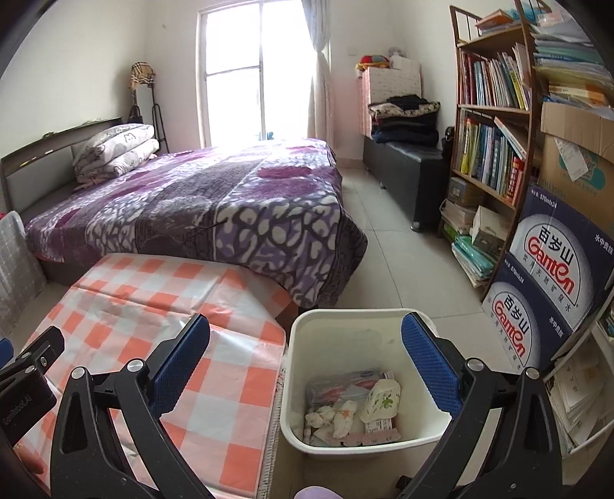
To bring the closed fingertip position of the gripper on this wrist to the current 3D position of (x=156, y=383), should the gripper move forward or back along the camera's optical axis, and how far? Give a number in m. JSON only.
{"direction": "back", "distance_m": 0.072}

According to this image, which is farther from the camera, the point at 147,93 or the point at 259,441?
the point at 147,93

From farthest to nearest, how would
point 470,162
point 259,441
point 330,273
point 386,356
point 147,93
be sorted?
1. point 147,93
2. point 470,162
3. point 330,273
4. point 386,356
5. point 259,441

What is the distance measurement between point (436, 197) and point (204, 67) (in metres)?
2.64

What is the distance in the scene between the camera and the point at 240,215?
504 millimetres

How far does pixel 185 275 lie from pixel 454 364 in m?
0.48

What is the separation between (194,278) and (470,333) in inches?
30.60

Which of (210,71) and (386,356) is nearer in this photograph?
(386,356)

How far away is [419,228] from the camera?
44.25 inches

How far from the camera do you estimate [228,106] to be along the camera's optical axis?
215.3 cm

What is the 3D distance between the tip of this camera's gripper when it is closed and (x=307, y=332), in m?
0.25

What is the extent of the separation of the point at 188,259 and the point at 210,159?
863 mm

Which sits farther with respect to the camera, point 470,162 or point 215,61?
point 215,61

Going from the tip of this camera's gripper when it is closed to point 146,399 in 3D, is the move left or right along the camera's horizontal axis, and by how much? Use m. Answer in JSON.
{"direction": "left", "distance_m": 0.049}

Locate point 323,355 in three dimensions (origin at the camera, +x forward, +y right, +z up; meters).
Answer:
(0.403, 0.030, -0.190)

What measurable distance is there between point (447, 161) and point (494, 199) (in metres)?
0.28

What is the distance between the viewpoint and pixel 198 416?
0.21 meters

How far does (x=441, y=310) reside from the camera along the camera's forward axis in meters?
0.68

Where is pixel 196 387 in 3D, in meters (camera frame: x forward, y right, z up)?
(0.244, -0.143, -0.177)

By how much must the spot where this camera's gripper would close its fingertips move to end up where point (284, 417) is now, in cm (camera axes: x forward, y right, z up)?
(8.7, -2.6, -14.9)

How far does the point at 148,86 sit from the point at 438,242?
3.14 meters

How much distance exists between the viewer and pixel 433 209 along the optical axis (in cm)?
102.7

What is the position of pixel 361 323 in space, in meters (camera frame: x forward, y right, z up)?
(0.364, 0.088, -0.117)

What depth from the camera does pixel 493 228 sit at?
0.64 m

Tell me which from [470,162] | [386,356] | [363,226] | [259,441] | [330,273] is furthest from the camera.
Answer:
[363,226]

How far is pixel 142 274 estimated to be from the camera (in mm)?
434

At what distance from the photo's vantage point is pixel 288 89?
2.04m
